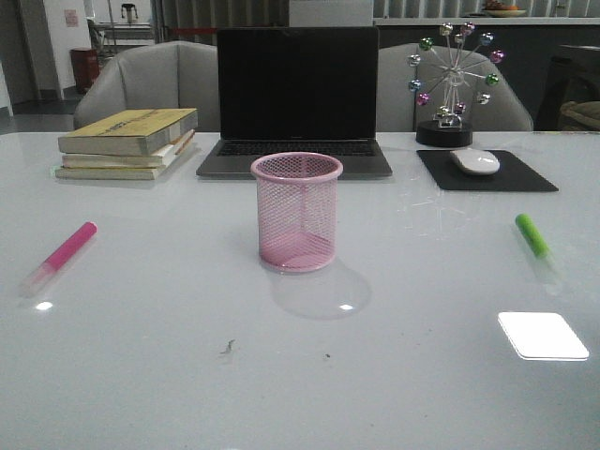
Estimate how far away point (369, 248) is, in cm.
50.7
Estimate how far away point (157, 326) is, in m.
0.383
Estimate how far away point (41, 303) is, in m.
0.414
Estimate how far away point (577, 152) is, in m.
0.850
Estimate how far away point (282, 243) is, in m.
0.442
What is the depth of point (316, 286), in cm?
43.9
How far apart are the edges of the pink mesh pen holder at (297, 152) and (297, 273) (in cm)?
13.0
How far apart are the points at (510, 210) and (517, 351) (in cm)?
29.3
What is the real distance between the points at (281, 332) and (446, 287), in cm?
16.7
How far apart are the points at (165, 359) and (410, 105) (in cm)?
96.2
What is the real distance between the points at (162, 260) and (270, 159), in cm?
15.5
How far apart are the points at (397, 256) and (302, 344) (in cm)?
17.3
